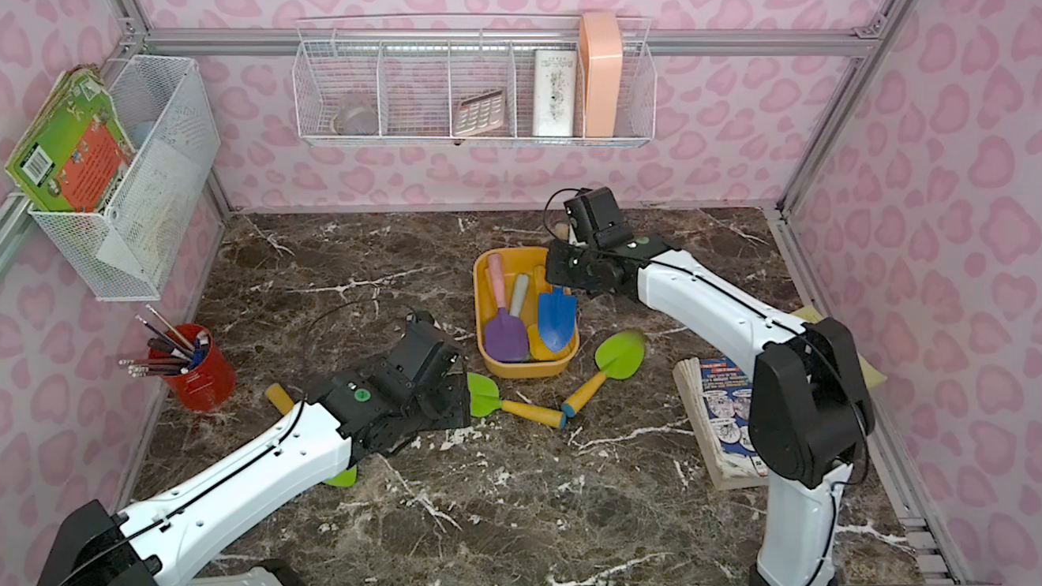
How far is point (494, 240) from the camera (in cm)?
118.4
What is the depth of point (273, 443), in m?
0.505
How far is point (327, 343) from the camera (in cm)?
103.4
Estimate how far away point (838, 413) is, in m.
0.531
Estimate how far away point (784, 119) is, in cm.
112.0
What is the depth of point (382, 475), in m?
0.884
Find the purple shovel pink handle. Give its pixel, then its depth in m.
(507, 338), 1.016 m
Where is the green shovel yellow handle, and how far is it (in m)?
(619, 355), 1.013 m
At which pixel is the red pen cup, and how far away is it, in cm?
(201, 375), 88.5 cm
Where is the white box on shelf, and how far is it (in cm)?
(554, 71), 93.6 cm
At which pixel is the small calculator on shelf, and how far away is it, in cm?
(484, 111), 96.0 cm
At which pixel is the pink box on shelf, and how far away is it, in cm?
(603, 46), 82.8 cm
